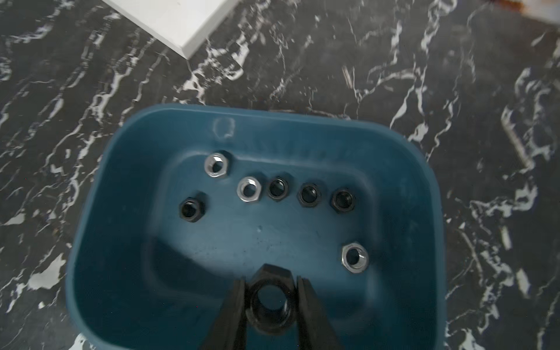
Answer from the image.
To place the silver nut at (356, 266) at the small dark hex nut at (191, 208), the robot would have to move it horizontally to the left in the image.
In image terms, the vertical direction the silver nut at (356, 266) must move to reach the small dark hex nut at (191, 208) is up.
